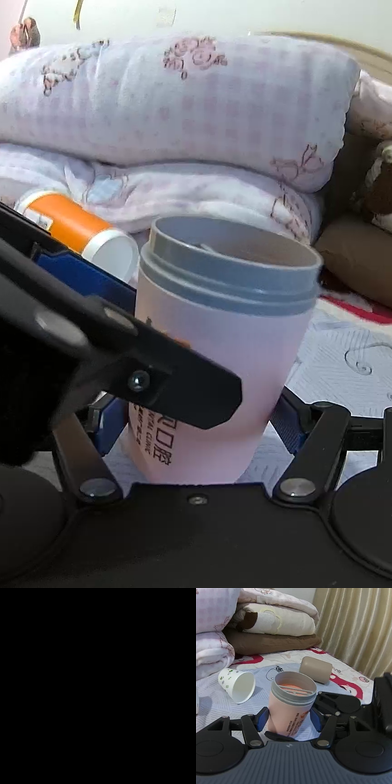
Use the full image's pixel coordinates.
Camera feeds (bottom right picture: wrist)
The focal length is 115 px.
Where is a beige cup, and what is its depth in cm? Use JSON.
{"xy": [315, 669], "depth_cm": 37.0}
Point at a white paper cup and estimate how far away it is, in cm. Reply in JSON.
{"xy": [238, 686], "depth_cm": 22.5}
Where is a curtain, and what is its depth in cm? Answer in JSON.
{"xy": [364, 626], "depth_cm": 76.2}
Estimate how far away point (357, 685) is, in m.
0.518
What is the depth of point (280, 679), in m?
0.148
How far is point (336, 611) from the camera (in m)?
0.970
